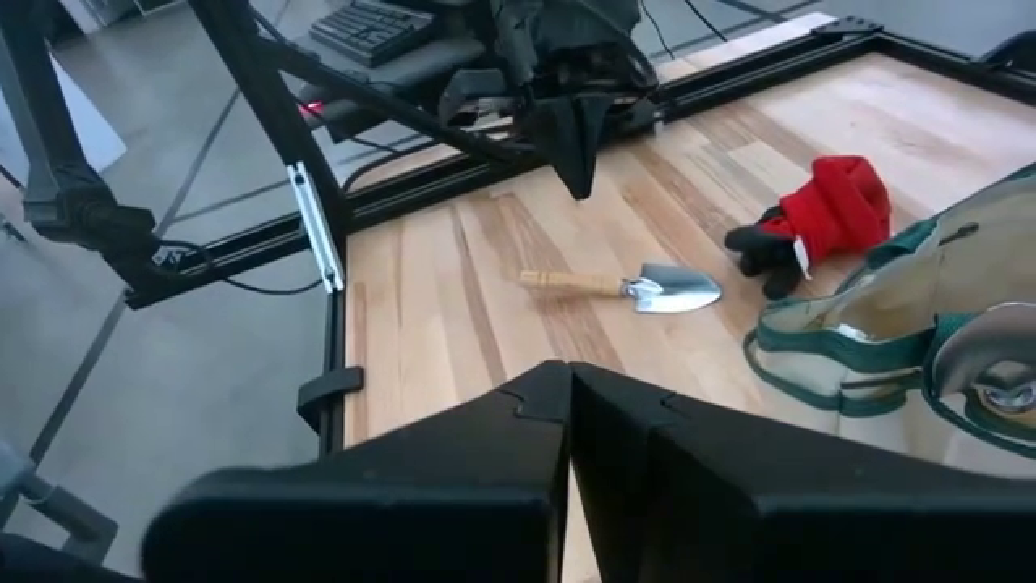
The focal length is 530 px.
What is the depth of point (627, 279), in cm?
47.7
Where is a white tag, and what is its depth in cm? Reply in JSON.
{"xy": [797, 245], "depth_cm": 39.6}
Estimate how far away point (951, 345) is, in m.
0.20
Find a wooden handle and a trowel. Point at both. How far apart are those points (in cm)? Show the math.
Wooden handle: at (547, 280), depth ~ 49.5 cm
Trowel: at (670, 290), depth ~ 45.5 cm
Offset across the image ~ 10.4 cm
Depth offset = 49.5 - 45.5 = 4.0 cm
Total distance = sqrt(offset across the image**2 + depth offset**2) = sqrt(10.4**2 + 4.0**2) = 11.1 cm
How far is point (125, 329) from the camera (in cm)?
235.8
